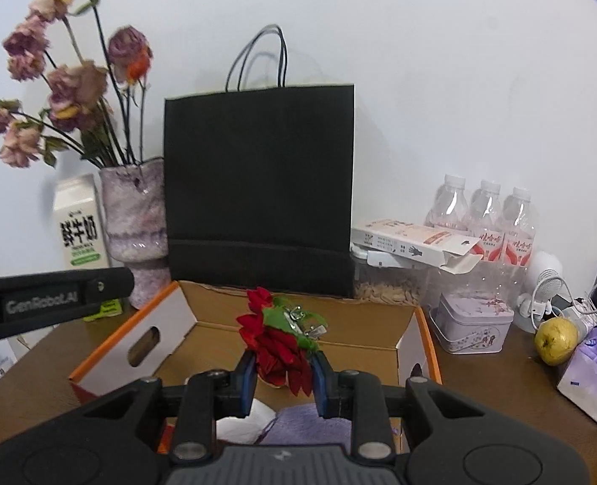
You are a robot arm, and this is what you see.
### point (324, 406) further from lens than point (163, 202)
no

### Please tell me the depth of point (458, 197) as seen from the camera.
42.4 cm

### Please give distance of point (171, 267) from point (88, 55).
49.8 cm

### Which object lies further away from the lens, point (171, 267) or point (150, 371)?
point (171, 267)

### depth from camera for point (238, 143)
37.4 cm

